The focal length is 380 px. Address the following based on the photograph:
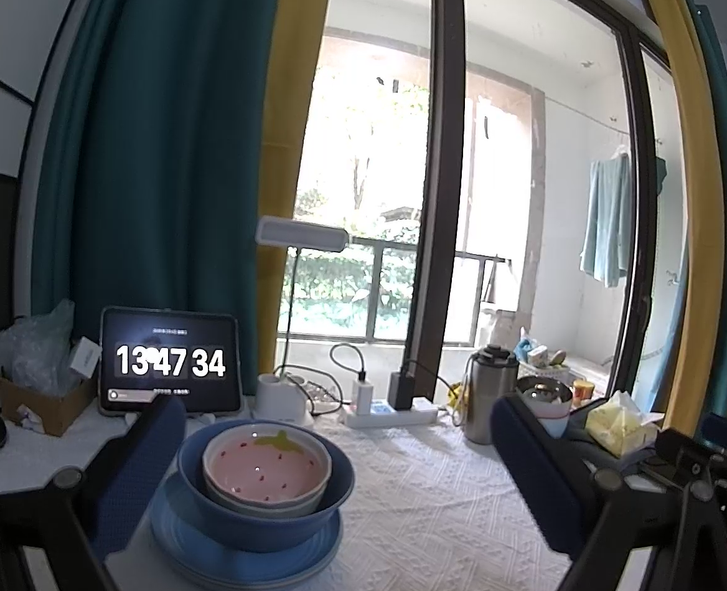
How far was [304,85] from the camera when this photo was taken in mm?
607

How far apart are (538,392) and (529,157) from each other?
77.34 inches

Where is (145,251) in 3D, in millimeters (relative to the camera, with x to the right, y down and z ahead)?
(-377, -76, 582)

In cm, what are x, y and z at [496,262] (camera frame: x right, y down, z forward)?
(92.1, -22.5, 252.6)

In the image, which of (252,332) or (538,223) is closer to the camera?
(252,332)

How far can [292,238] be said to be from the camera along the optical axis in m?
0.603

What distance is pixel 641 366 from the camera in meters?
1.185

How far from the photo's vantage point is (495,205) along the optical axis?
2300 millimetres

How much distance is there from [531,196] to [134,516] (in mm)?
2632

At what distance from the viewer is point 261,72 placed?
1.785 ft

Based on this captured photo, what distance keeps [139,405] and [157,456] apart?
0.544m

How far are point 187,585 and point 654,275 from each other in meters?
1.545

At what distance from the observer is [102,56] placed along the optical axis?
1.587ft

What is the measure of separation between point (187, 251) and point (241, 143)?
217 mm

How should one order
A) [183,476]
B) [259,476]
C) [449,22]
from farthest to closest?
[449,22], [259,476], [183,476]

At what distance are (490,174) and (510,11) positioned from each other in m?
1.315

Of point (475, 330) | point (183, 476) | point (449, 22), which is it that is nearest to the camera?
point (183, 476)

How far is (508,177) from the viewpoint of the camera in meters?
2.260

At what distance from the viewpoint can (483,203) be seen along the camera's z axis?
228.2 centimetres

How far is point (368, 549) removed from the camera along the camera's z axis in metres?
0.344

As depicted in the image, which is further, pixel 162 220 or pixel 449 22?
pixel 449 22

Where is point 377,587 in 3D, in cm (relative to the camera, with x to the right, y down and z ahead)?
(2.0, 27.9, 28.7)

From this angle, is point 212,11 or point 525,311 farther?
point 525,311
